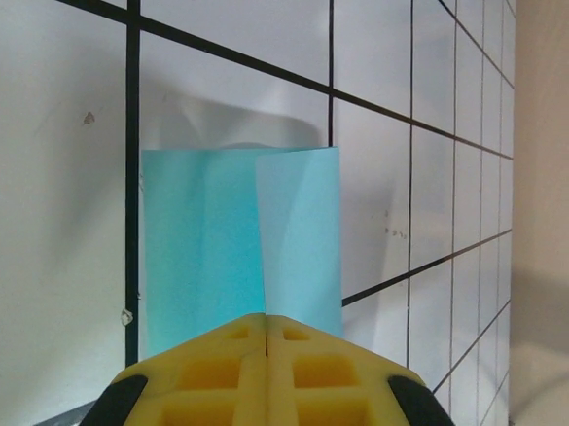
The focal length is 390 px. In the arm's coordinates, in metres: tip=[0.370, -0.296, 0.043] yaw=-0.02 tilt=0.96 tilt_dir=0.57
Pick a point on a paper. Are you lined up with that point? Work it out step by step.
Paper: at (241, 238)
Going straight down, the gripper lands at: (185, 312)
Error right in the image ≈ 0.020 m
Error up in the image ≈ 0.020 m
Image right, in the arm's axes = (cos(yaw), sin(yaw)) = (cos(-0.02), sin(-0.02)) = (1.000, -0.020)
Image up, in the arm's axes = (-sin(yaw), cos(yaw)) = (0.020, 1.000)
Move = error right · image right + error up · image up = 0.020 · (1.000, -0.020) + 0.020 · (0.020, 1.000) = (0.020, 0.020) m
Goal = tip + move = (0.370, -0.296) + (0.020, 0.020) = (0.390, -0.276) m
Distance to move = √(0.020² + 0.020²) = 0.028 m
Lined up (within 0.02 m)? 0.028 ≥ 0.02, so no
